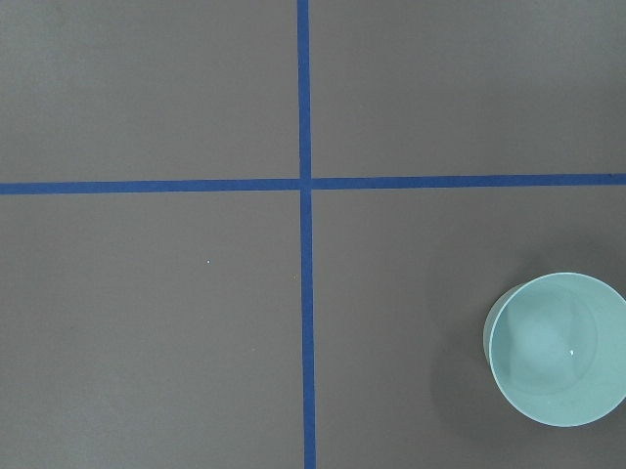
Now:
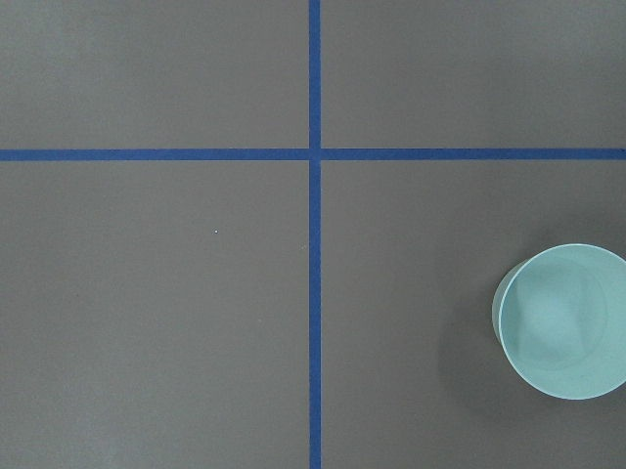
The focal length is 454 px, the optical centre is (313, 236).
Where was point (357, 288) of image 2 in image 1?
[349, 316]
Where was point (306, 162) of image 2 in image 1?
[297, 192]
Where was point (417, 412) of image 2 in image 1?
[410, 439]
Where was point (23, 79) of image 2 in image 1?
[15, 113]
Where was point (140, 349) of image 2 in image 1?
[134, 379]
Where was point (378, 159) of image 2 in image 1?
[368, 188]
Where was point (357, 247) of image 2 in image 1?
[349, 276]
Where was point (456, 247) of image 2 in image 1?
[447, 274]
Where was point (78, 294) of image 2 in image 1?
[73, 326]
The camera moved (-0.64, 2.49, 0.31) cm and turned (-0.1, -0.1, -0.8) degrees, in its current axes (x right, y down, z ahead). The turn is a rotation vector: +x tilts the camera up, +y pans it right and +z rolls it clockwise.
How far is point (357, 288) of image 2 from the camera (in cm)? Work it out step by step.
In image 1: (349, 316)
Lens distortion: small
Without the rotation = (349, 316) rotated by (0.1, 0.1, 0.8) degrees = (349, 316)
Shift in y = 316 - 288 = 28 px
Pixels from centre = 316 - 236 = 80 px
Depth = (focal length * move down - pixels from centre * move ahead) / shift = (454 * 2.49 - 80 * 0.31) / 28 = (1130.46 - 24.8) / 28 = 1105.66 / 28 = 39.5 cm
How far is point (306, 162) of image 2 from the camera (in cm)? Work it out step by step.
In image 1: (297, 192)
Lens distortion: small
Without the rotation = (297, 192) rotated by (0.1, 0.1, 0.8) degrees = (298, 191)
Shift in y = 191 - 162 = 29 px
Pixels from centre = 191 - 236 = -45 px
Depth = (focal length * move down - pixels from centre * move ahead) / shift = (454 * 2.49 - (-45) * 0.31) / 29 = (1130.46 - (-13.95)) / 29 = 1144.41 / 29 = 39.5 cm
